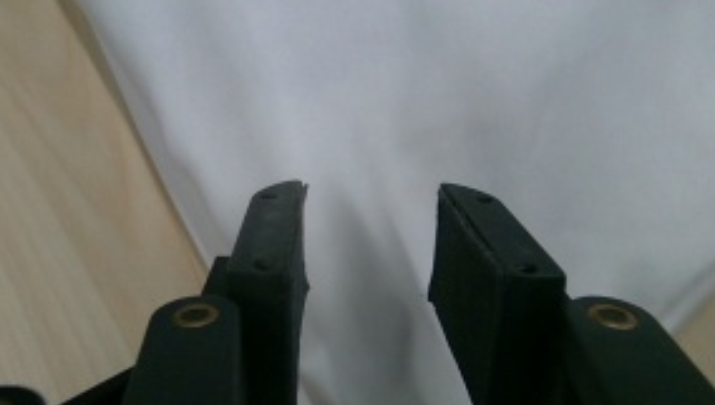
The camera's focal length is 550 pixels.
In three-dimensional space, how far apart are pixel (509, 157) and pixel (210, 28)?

8.9 cm.

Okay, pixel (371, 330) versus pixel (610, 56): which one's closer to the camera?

Pixel (371, 330).

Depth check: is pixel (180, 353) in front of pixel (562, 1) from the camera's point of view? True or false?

True.

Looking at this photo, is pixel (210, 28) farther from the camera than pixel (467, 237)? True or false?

True.

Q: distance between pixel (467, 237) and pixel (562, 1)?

11.6 cm.

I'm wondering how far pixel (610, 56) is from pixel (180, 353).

15.1 cm.

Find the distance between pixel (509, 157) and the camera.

14.6 cm.

